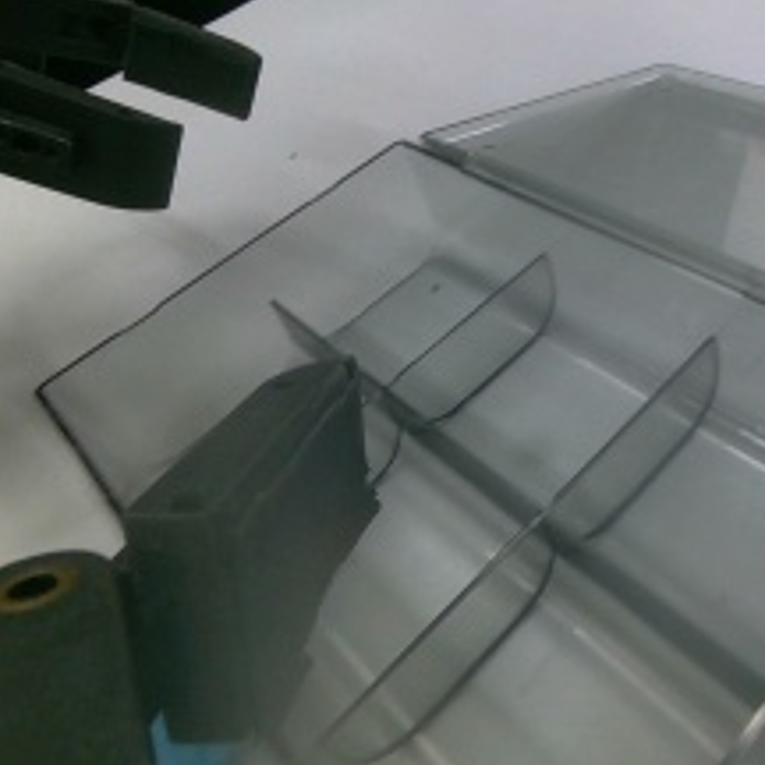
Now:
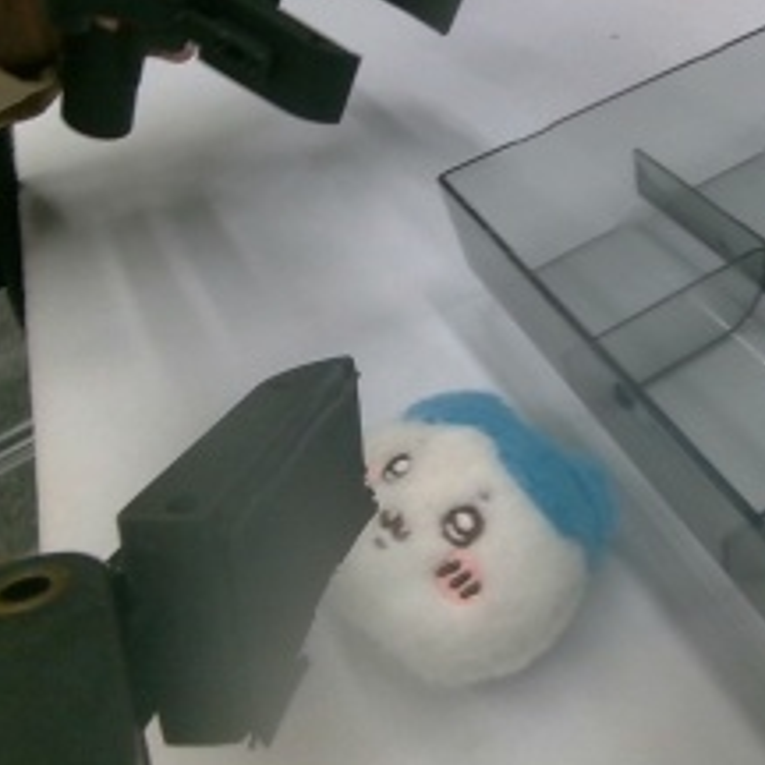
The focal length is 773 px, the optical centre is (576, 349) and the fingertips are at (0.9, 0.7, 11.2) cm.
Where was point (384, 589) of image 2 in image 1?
out of view
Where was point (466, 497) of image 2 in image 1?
out of view
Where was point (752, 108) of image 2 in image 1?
[393, 229]
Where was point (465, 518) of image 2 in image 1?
out of view
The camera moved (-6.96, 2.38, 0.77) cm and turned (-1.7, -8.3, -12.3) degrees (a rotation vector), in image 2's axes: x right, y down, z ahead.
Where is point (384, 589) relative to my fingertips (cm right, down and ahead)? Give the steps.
In image 1: out of view, so can't triangulate
Depth by eye ≈ 14.1 cm
Right of the camera = (x − centre x) × depth ÷ focal length = (384 − 576) × 14.1 ÷ 773 = -3.5 cm
Down from the camera = (y − centre y) × depth ÷ focal length = (589 − 349) × 14.1 ÷ 773 = 4.4 cm
Offset = (right, down, depth) − fingertips = (-3.5, 4.4, 14.1) − (0.9, 0.7, 11.2) = (-4.4, 3.7, 2.9) cm
Is that point where the fingertips would close? no
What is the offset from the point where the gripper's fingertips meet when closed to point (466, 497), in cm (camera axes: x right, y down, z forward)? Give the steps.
In image 1: out of view, so can't triangulate
Depth by eye ≈ 14.5 cm
Right of the camera = (x − centre x) × depth ÷ focal length = (466 − 576) × 14.5 ÷ 773 = -2.1 cm
Down from the camera = (y − centre y) × depth ÷ focal length = (497 − 349) × 14.5 ÷ 773 = 2.8 cm
Offset = (right, down, depth) − fingertips = (-2.1, 2.8, 14.5) − (0.9, 0.7, 11.2) = (-3.0, 2.1, 3.3) cm
Is that point where the fingertips would close? no
